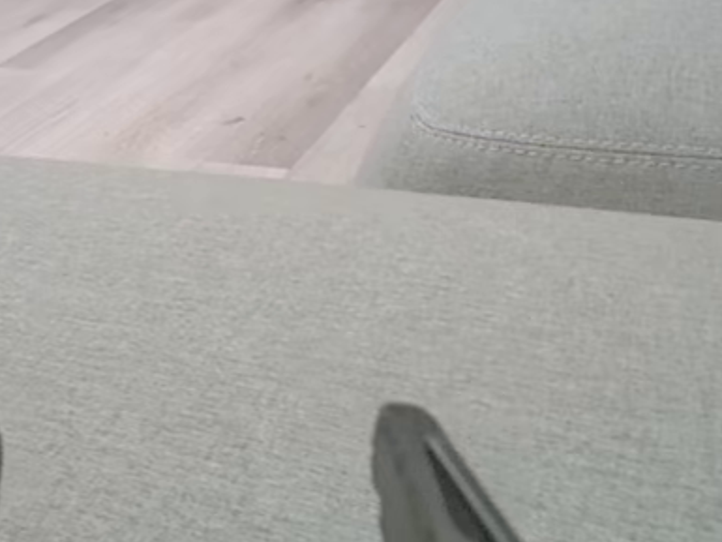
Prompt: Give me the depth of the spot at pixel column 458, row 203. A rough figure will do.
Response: 35 centimetres

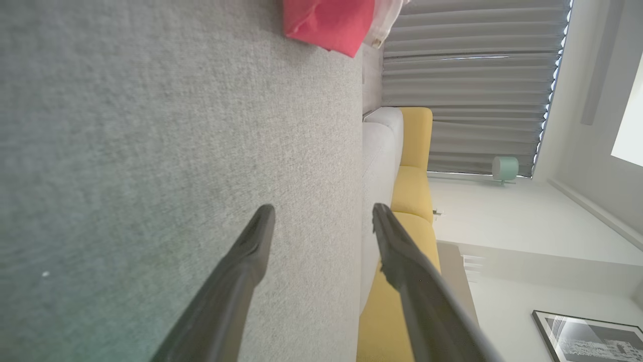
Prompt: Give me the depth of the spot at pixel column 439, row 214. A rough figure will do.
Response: 236 centimetres

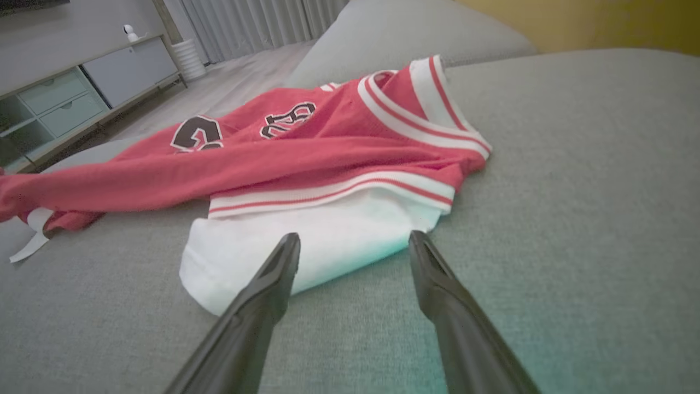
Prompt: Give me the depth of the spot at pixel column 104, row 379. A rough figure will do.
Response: 14 centimetres

